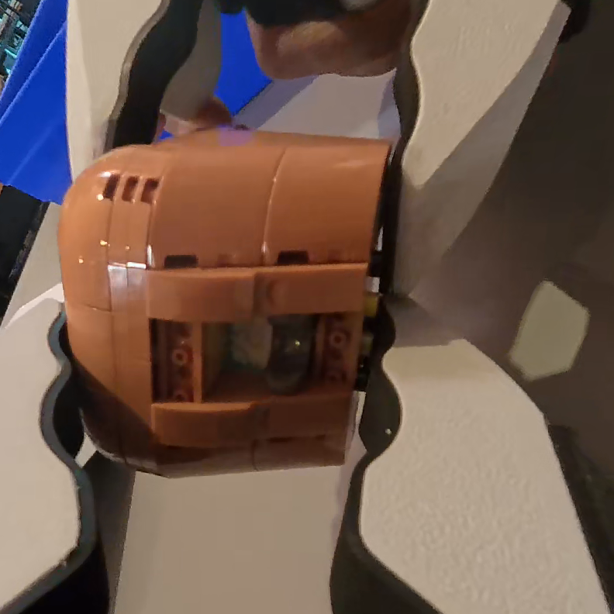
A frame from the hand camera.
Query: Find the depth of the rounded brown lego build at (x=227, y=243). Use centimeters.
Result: 9.9
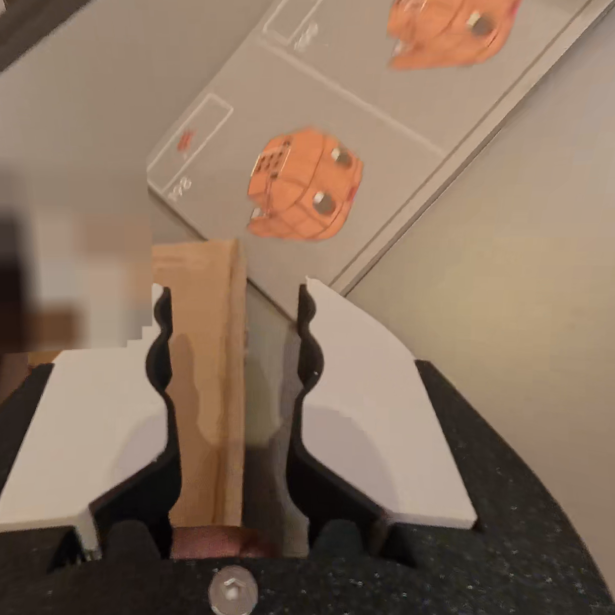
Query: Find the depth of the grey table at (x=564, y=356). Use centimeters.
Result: 16.8
